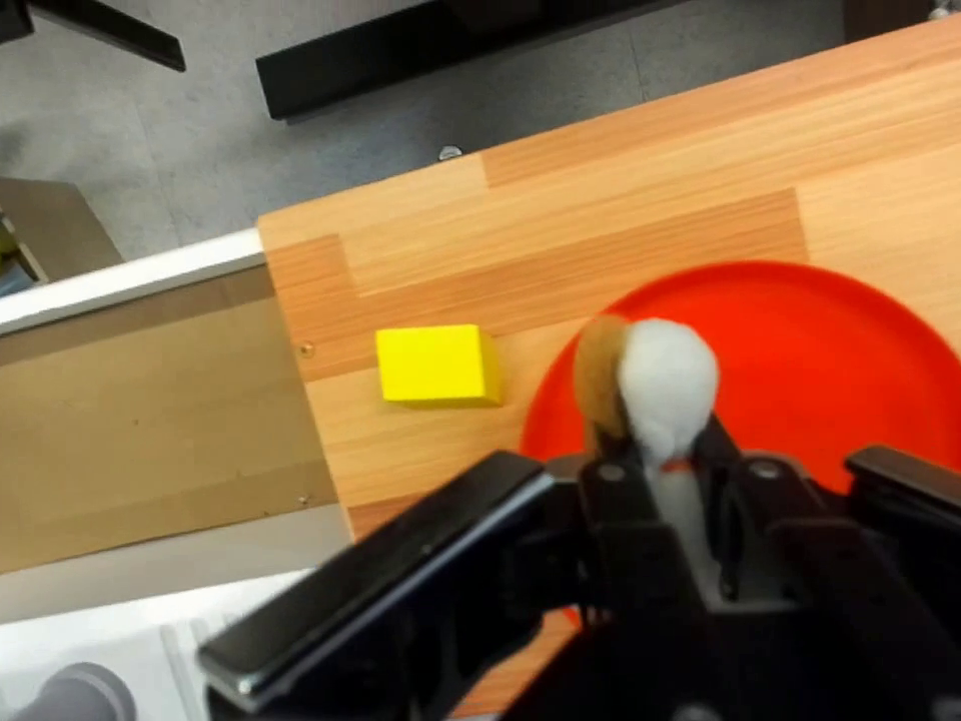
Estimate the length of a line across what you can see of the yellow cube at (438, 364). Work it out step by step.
Actual size ~ 3.2 cm
Edges: (436, 326), (441, 407)
Size in pixels = sqrt((441 - 436)**2 + (407 - 326)**2) = 81 px
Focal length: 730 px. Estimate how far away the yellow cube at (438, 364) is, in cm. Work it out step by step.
Distance from the camera = focal length * actual size / size in pixels = 730 * 3.2 / 81 = 28.8 cm
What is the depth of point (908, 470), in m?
0.128
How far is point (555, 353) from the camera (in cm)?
31.4
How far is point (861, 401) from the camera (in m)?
0.294
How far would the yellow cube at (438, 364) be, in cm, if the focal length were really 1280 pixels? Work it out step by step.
Distance from the camera = focal length * actual size / size in pixels = 1280 * 3.2 / 81 = 50.6 cm
